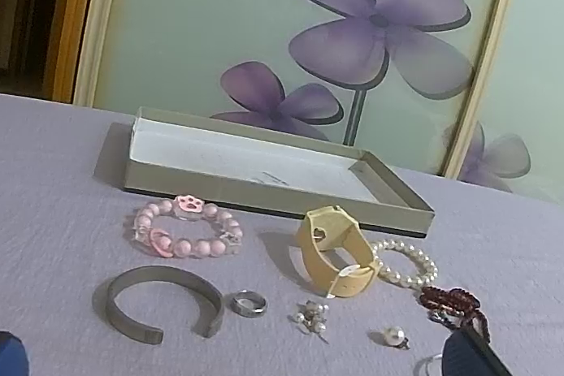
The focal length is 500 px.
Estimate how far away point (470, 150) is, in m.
1.12
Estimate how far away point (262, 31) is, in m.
0.93
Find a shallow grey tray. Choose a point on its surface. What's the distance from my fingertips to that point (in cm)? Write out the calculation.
Where the fingertips would meet: at (237, 327), depth ≈ 13.1 cm
Shallow grey tray: at (158, 175), depth ≈ 40.5 cm
Forward = object depth - fingertip depth = 40.5 - 13.1 = 27.4 cm
Right of the fingertips ≈ -6.5 cm
Down from the fingertips ≈ -5.3 cm
Total distance = sqrt(forward^2 + right^2 + down^2) = sqrt(27.4^2 + (-6.5)^2 + (-5.3)^2) = 28.7 cm
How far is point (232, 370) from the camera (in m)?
0.24
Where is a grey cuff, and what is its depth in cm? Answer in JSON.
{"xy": [158, 302], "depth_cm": 28.1}
